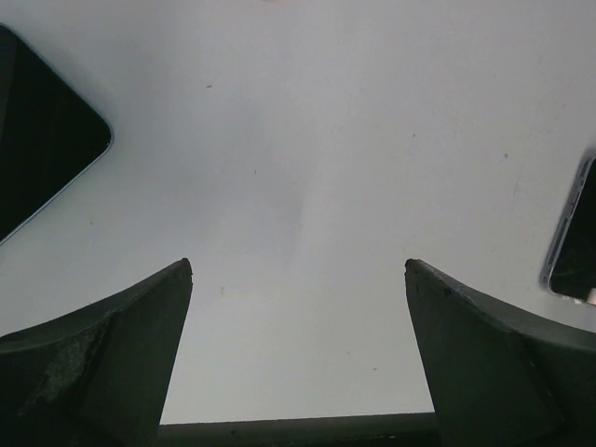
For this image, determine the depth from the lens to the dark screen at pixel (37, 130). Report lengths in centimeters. Along the camera's viewing axis, the dark screen at pixel (37, 130) is 17.1 cm out.
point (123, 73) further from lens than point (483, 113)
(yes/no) no
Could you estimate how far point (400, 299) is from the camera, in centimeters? The distance from the camera to point (400, 299) comes out to 29.8 cm.
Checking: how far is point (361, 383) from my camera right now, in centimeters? The photo places point (361, 383) at a depth of 30.0 cm.
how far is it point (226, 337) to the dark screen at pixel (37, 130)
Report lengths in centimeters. The Euclidean distance from point (226, 337) to the dark screen at pixel (37, 130) measures 15.8 cm.
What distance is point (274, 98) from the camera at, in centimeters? The scene depth at point (274, 98) is 22.3 cm.
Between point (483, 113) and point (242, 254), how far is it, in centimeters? The vector from point (242, 254) to point (483, 113) has a length of 22.6 cm.
